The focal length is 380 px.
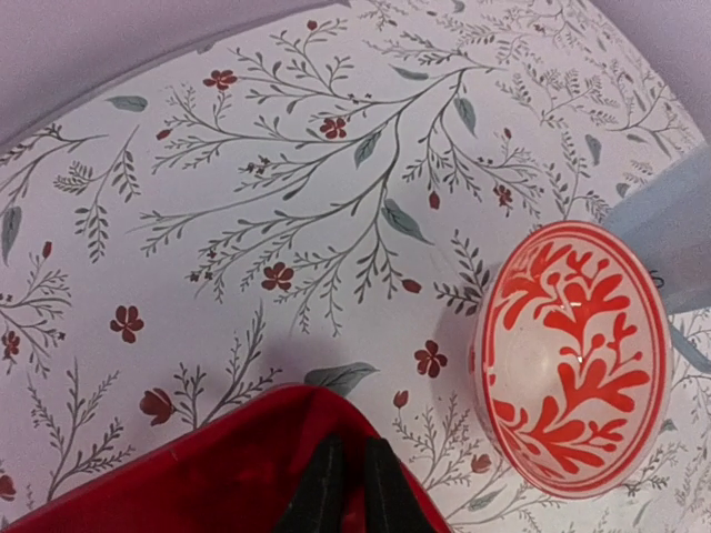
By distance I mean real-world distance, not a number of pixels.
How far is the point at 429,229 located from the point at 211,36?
18.9 cm

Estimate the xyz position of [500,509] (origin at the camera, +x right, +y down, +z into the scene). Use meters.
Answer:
(0.076, 0.127, 0.155)

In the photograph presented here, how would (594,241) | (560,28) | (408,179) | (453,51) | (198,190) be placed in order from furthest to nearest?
(560,28)
(453,51)
(408,179)
(198,190)
(594,241)

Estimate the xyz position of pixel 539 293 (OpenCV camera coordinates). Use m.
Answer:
(0.092, 0.016, 0.170)

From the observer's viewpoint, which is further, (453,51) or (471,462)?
(453,51)

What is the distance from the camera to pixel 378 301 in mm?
176

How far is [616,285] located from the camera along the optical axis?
156 millimetres

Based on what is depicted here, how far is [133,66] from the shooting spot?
0.192m

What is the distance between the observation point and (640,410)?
0.135 m

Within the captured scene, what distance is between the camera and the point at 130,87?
0.610ft

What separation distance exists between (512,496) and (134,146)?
10.73 inches

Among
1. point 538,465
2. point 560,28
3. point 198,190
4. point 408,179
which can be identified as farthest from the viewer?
point 560,28

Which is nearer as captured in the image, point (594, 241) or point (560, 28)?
point (594, 241)

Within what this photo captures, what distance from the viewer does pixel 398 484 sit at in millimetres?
70

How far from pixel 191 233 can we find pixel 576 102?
30.4cm

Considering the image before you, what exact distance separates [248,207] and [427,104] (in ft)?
0.421

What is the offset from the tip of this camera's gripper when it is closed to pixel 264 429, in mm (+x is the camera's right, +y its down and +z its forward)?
(-24, -6, 1)

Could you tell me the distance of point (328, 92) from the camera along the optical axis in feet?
0.685

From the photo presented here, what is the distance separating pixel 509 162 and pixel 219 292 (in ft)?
0.608

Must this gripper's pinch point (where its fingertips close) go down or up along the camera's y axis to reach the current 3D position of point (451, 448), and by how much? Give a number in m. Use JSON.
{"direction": "down", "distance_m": 0.037}

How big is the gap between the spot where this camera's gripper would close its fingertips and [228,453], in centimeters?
3.5

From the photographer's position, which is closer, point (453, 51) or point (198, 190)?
point (198, 190)

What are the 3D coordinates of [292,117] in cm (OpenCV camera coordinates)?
(-3.3, -8.0, 19.8)

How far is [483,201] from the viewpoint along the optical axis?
206 mm

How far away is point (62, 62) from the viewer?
16.2 cm

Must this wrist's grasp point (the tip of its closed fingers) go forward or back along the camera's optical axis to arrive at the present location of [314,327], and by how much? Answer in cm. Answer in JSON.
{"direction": "forward", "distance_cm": 7.3}

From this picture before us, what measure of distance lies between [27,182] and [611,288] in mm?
317
